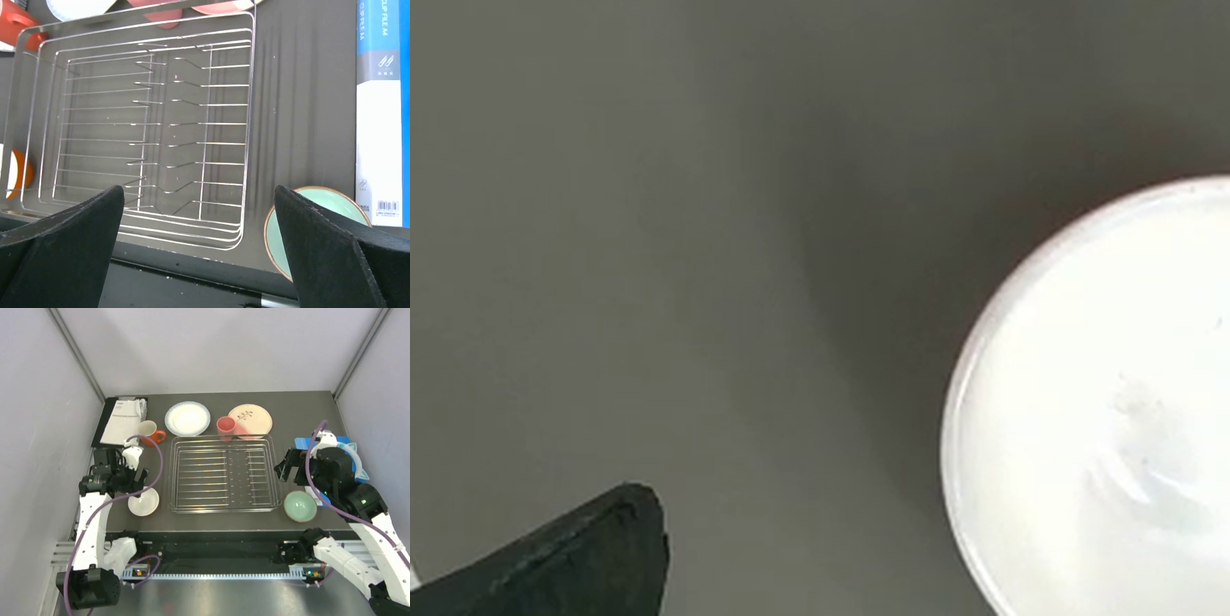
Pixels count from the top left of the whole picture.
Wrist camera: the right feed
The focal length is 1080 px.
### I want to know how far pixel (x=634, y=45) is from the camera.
283 millimetres.

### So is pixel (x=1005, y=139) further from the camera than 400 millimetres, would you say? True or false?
False.

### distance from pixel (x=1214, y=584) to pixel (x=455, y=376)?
216 millimetres.

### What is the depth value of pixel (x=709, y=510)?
307 millimetres.

